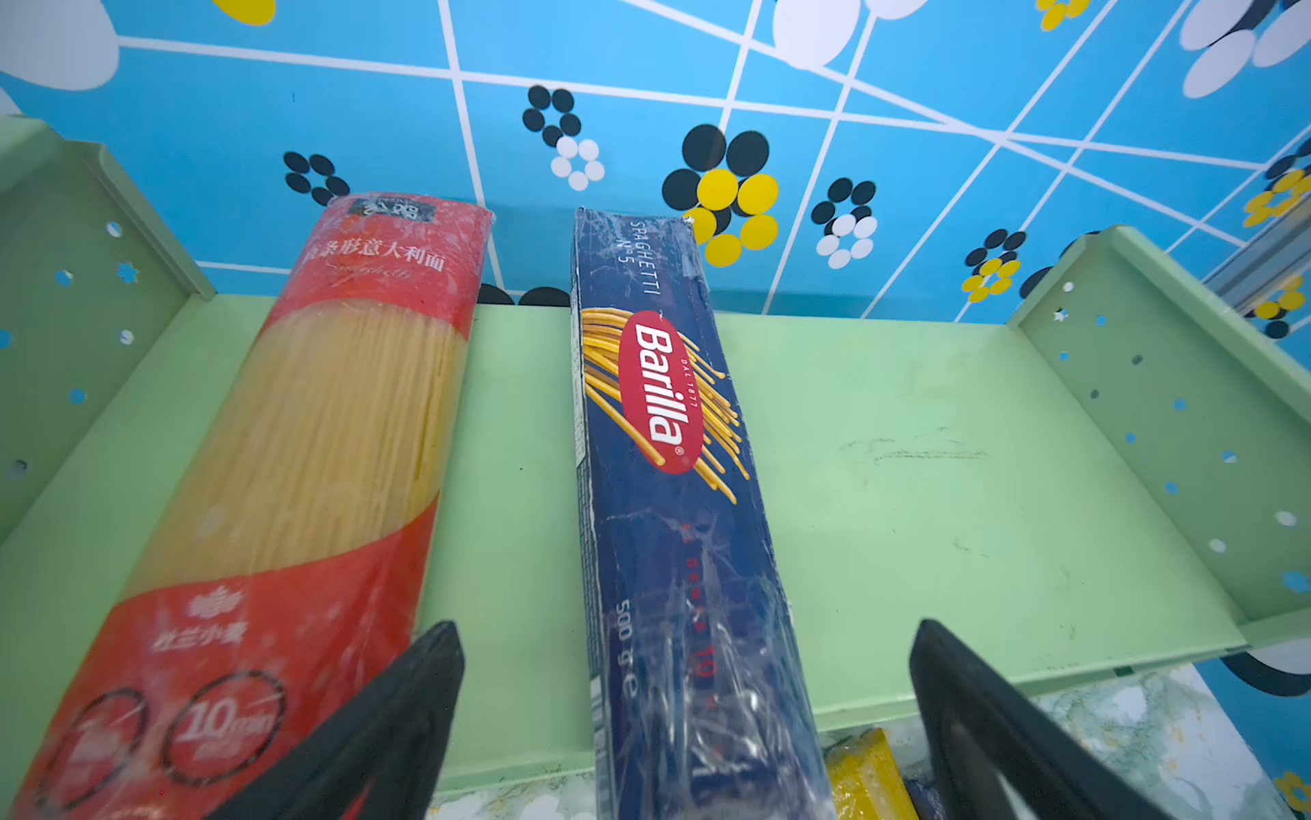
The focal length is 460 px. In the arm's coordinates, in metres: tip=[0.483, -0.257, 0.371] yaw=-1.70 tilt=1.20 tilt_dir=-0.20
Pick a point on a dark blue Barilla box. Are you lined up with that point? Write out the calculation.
Dark blue Barilla box: at (666, 462)
Going straight down, the gripper lands at: (654, 686)
Offset right in the picture: about 0.002 m
Offset up in the picture: about 0.064 m
Picture right, in the arm's axes = (cos(yaw), sin(yaw)) = (cos(-1.70), sin(-1.70)) = (-0.129, -0.992)
Picture up, in the arm's axes = (-sin(yaw), cos(yaw)) = (0.992, -0.129)
Move = offset right * picture right + offset up * picture up = 0.002 * (-0.129, -0.992) + 0.064 * (0.992, -0.129) = (0.063, -0.010) m
New position = tip + move = (0.483, -0.257) + (0.063, -0.010) = (0.546, -0.267) m
Length of the move = sqrt(0.063^2 + (-0.010)^2) = 0.064 m
Lined up (within 0.02 m)? 0.064 >= 0.02, so no
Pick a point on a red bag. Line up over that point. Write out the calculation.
Red bag: at (318, 462)
Going straight down, the gripper lands at: (654, 686)
Offset right in the picture: about -0.115 m
Offset up in the picture: about 0.060 m
Picture right, in the arm's axes = (cos(yaw), sin(yaw)) = (cos(-1.70), sin(-1.70)) = (-0.129, -0.992)
Picture up, in the arm's axes = (-sin(yaw), cos(yaw)) = (0.992, -0.129)
Move = offset right * picture right + offset up * picture up = -0.115 * (-0.129, -0.992) + 0.060 * (0.992, -0.129) = (0.074, 0.106) m
New position = tip + move = (0.483, -0.257) + (0.074, 0.106) = (0.557, -0.151) m
Length of the move = sqrt(0.074^2 + 0.106^2) = 0.129 m
Lined up before moving (within 0.02 m)? 0.129 >= 0.02, so no
